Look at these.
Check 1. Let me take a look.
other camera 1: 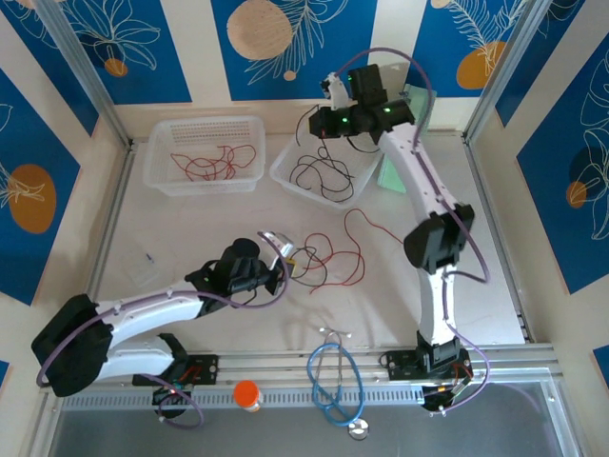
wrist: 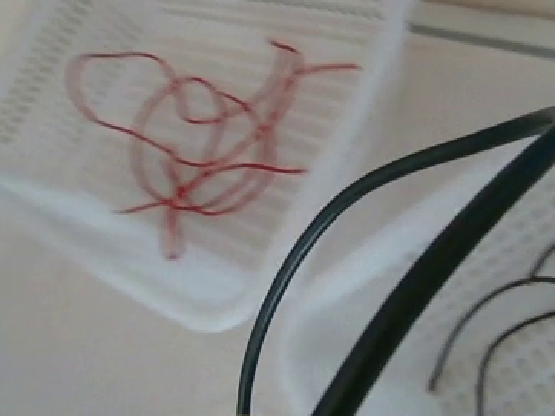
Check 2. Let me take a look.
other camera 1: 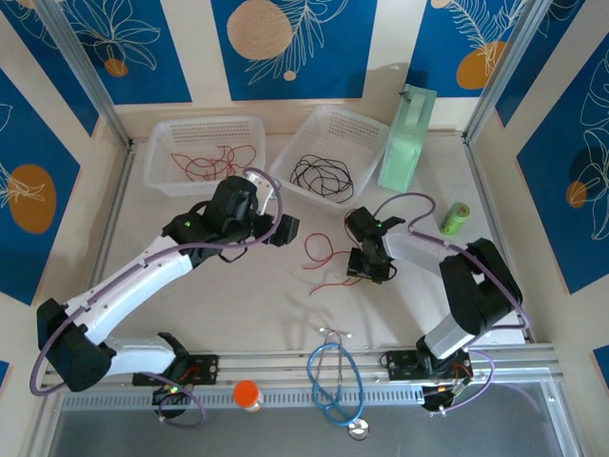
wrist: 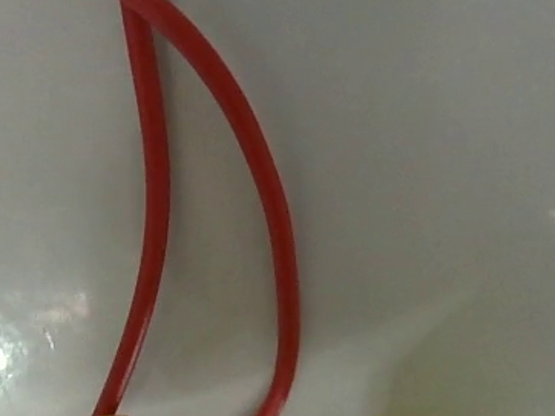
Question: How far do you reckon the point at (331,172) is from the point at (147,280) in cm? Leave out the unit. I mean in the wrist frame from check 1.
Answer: 12.6

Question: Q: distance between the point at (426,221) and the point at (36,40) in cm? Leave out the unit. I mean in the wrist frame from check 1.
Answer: 39.9

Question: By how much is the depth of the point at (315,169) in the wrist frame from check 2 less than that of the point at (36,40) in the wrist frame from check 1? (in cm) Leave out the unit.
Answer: 44.3

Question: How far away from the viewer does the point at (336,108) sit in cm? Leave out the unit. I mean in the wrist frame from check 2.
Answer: 7.7

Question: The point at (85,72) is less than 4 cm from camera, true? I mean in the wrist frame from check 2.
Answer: No.

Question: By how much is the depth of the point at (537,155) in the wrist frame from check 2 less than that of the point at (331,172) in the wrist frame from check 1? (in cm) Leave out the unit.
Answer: 24.5

